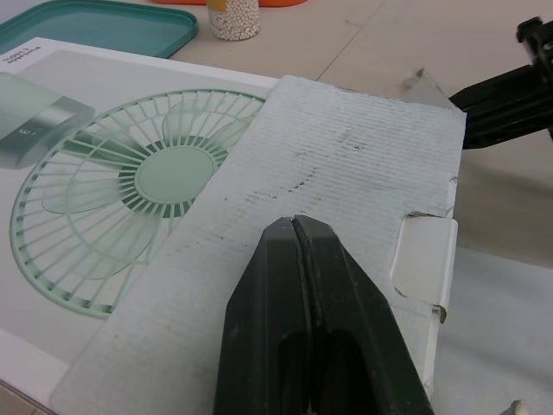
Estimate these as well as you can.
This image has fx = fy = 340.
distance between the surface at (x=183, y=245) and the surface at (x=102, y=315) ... 2.8 centimeters.
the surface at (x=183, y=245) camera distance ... 10.3 centimeters.
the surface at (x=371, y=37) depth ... 36.0 centimeters.
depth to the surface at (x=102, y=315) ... 9.0 centimeters.
